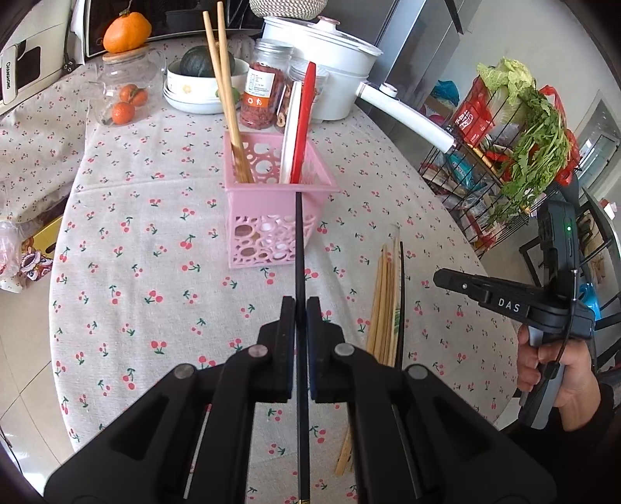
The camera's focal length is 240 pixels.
> whats closer to the camera the point at (451, 76) or the point at (452, 381)
point at (452, 381)
> Tell me the depth offset from the point at (304, 359) to the point at (217, 151). Use mm. Number only.
183
> Estimate how far from the lens the point at (412, 174) is. Use mm. Number only.
416
> Which of the point at (486, 298) or the point at (135, 75) is the shorter distance from the camera?
point at (486, 298)
> Quick check: how far is the point at (412, 174) from the point at (304, 359)? Use mm. Number only.
419
